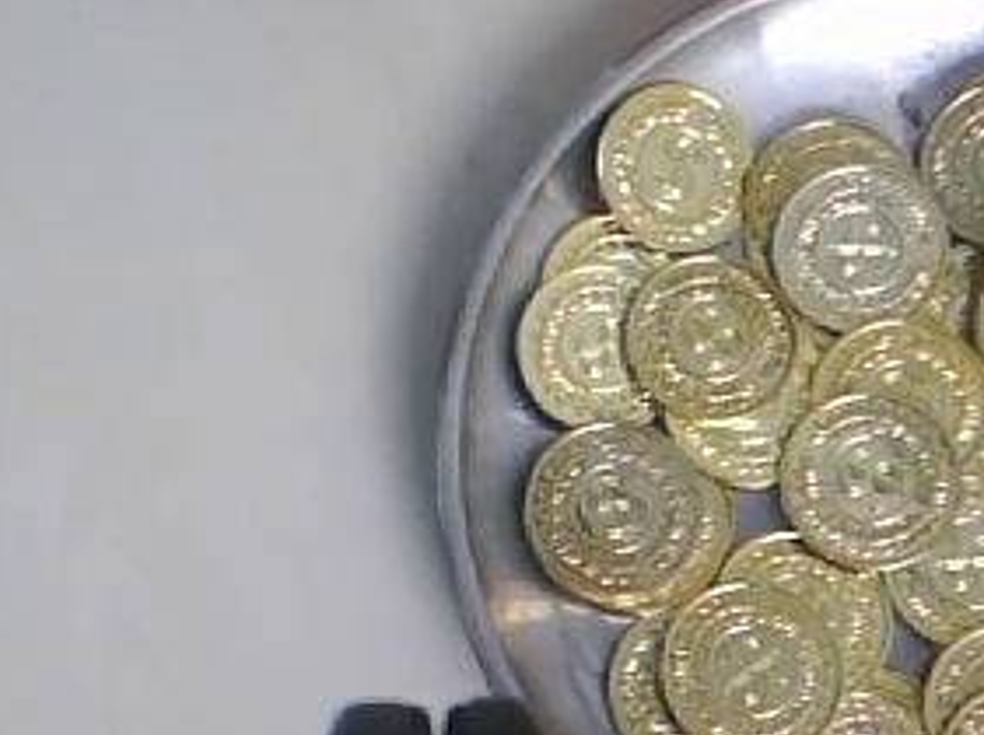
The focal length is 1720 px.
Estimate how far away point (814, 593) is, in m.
0.33
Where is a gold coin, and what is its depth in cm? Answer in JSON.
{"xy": [677, 145], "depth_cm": 35.3}
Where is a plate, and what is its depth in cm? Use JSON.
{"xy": [877, 33], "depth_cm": 35.6}
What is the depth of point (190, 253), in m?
0.36
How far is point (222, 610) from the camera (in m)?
0.35
